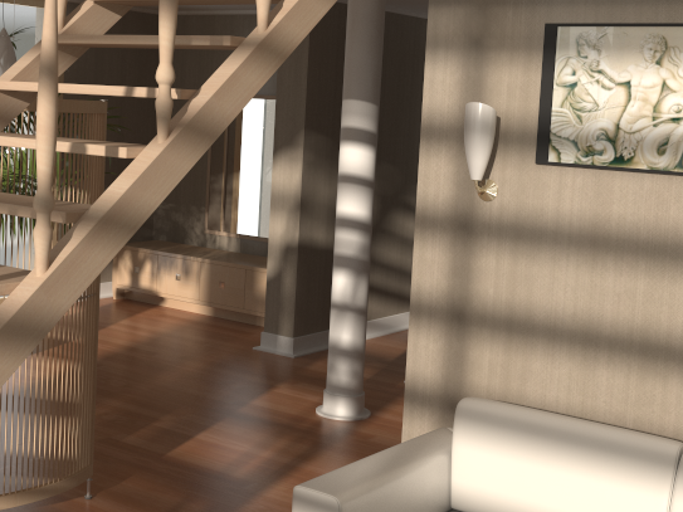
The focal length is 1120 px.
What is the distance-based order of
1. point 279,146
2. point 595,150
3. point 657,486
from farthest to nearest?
point 279,146, point 595,150, point 657,486

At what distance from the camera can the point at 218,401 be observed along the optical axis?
20.5ft

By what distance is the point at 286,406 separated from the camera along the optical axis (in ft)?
20.4

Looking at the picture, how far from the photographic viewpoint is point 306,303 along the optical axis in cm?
755

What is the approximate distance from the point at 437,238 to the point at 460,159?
0.31 metres

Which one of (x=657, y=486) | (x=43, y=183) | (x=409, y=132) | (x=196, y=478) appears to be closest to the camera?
(x=43, y=183)

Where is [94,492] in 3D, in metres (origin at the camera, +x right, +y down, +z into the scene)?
(-1.04, 0.99, 4.71)

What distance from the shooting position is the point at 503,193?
403 centimetres

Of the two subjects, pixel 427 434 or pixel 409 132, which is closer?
pixel 427 434

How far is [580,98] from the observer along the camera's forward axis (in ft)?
12.5

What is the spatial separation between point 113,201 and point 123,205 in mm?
36

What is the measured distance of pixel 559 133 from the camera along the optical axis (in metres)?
3.87

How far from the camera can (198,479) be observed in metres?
4.95

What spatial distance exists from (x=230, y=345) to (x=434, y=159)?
12.5 ft

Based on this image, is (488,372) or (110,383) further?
(110,383)

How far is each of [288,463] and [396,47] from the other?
3833mm

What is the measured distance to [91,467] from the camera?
4.60m

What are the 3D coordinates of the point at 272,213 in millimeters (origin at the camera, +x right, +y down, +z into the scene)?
(-466, -289, 7492)

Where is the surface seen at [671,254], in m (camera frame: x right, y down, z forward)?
(1.08, -0.01, 3.71)

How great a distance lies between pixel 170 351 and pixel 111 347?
40 cm

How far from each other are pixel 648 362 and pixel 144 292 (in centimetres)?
577

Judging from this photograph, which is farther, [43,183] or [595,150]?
[595,150]

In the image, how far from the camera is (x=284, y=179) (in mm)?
7411
